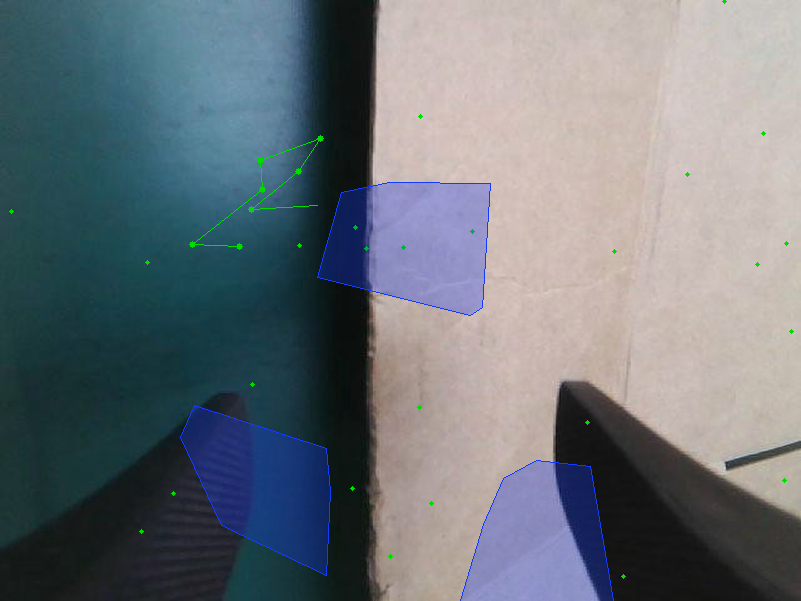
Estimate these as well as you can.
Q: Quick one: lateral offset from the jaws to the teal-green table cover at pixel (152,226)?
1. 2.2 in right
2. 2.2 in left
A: 2. 2.2 in left
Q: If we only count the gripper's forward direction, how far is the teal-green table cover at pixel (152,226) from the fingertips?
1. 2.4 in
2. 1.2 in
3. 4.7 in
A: 2. 1.2 in
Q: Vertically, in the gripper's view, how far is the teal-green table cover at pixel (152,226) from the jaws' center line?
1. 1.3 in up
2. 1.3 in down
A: 1. 1.3 in up
